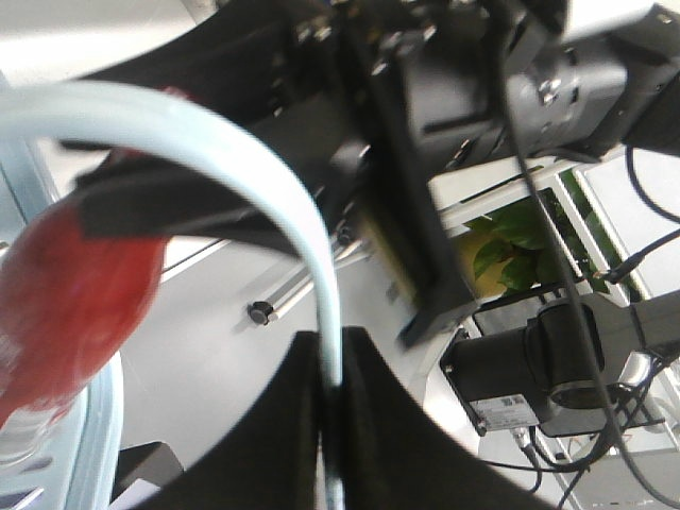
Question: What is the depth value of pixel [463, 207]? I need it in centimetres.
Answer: ~127.2 centimetres

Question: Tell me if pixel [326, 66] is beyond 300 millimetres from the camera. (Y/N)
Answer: N

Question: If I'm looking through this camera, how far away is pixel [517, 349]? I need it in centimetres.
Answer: ~53.2 centimetres

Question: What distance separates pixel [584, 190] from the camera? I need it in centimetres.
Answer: ~111.7 centimetres

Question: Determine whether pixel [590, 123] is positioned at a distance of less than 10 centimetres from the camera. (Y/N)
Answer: N

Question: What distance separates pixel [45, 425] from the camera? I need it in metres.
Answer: ~0.187 metres

